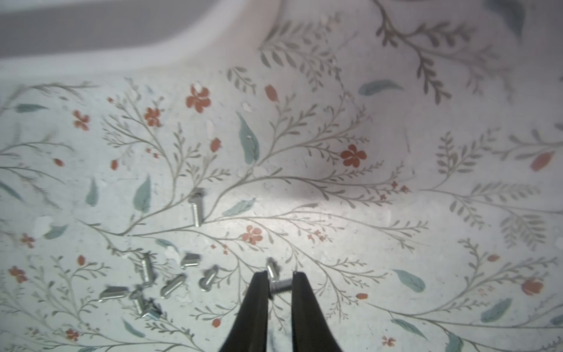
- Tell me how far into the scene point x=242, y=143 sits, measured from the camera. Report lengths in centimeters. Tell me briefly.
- Along the camera's viewing axis, point x=242, y=143 is 13.2 centimeters out.
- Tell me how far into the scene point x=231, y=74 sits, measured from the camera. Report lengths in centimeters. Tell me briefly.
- Along the camera's viewing axis, point x=231, y=74 is 12.2 centimeters out.
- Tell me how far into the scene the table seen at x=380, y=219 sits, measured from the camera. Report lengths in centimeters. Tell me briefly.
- Along the camera's viewing axis, the table seen at x=380, y=219 is 13.2 centimeters out.
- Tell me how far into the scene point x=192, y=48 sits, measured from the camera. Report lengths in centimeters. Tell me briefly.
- Along the camera's viewing axis, point x=192, y=48 is 5.8 centimeters out.
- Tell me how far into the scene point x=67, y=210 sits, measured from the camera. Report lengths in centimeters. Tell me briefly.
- Along the camera's viewing axis, point x=67, y=210 is 16.7 centimeters out.
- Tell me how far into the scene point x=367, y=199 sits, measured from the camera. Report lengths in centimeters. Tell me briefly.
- Along the camera's viewing axis, point x=367, y=199 is 13.0 centimeters out.
